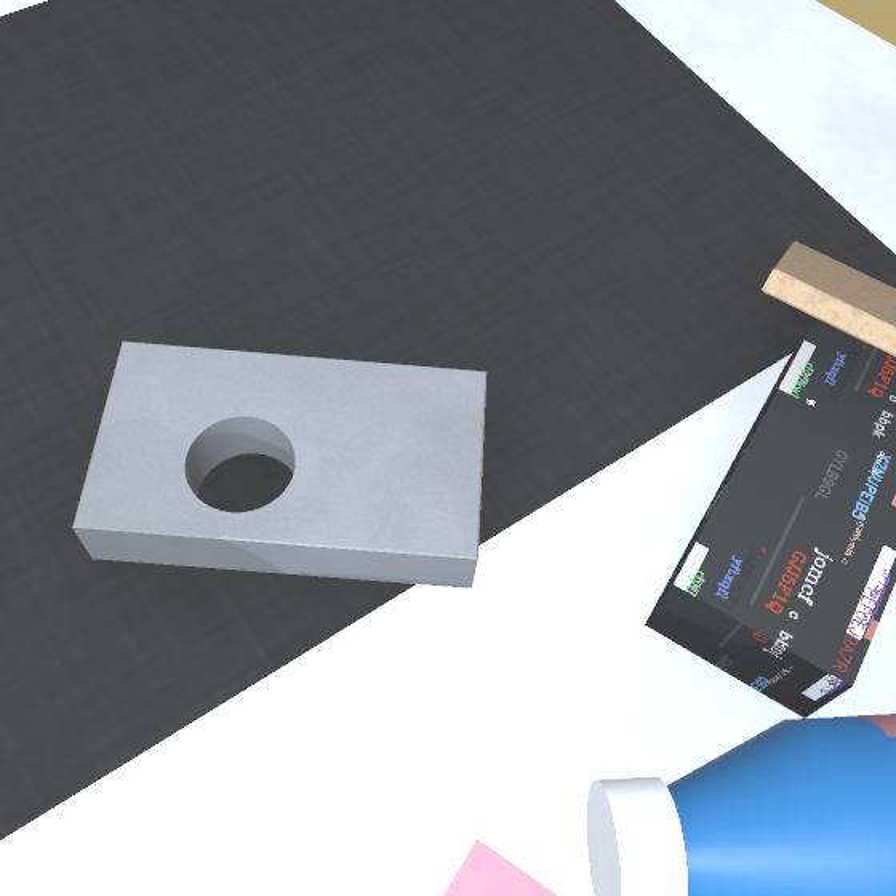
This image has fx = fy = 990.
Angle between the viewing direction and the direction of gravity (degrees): 29
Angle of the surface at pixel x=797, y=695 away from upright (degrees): 0
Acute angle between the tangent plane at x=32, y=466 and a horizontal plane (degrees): 0
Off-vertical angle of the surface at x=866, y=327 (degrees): 38
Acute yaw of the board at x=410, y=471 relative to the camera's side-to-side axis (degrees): 3
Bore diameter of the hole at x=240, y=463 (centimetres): 3
